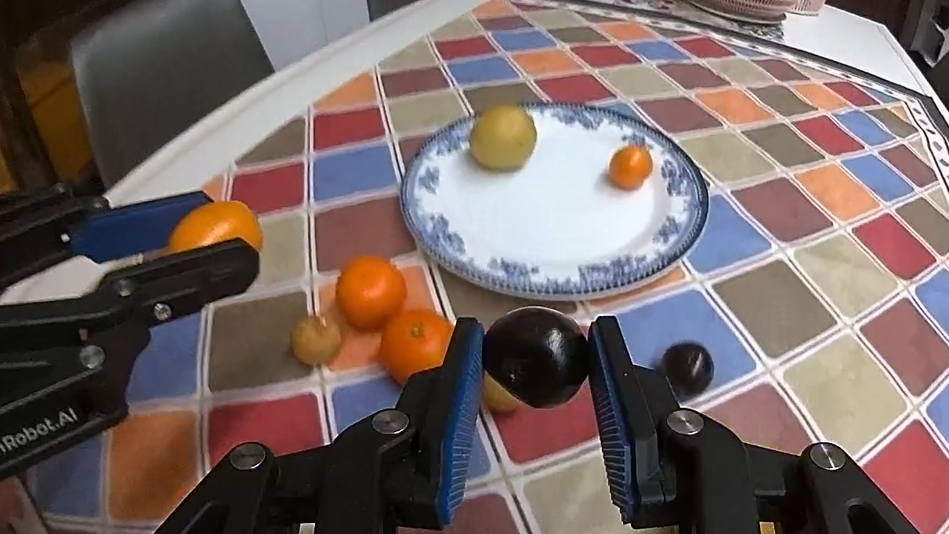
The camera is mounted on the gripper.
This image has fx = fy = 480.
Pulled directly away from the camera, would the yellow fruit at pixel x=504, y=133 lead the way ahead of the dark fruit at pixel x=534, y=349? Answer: yes
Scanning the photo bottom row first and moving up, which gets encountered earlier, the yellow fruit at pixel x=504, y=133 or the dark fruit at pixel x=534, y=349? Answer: the dark fruit
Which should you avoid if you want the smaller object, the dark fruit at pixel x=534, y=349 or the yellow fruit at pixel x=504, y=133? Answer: the yellow fruit
